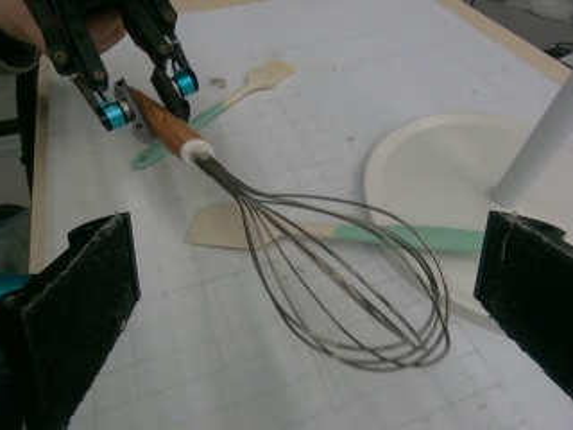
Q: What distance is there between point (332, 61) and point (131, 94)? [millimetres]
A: As the crow flies, point (332, 61) to point (131, 94) is 259 millimeters.
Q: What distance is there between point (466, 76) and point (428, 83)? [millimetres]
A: As the crow flies, point (466, 76) to point (428, 83) is 45 millimeters.
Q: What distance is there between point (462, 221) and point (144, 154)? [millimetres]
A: As the crow flies, point (462, 221) to point (144, 154) is 253 millimeters.
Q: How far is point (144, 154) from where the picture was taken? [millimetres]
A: The distance between the lens and point (144, 154) is 320 millimeters.
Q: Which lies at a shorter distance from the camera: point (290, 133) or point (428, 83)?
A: Of point (290, 133) and point (428, 83), the camera is closer to point (290, 133).
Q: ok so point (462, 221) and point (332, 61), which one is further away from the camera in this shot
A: Of point (462, 221) and point (332, 61), the one farther from the camera is point (332, 61).
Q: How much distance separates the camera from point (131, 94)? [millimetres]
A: In camera coordinates, point (131, 94) has a depth of 244 millimeters.
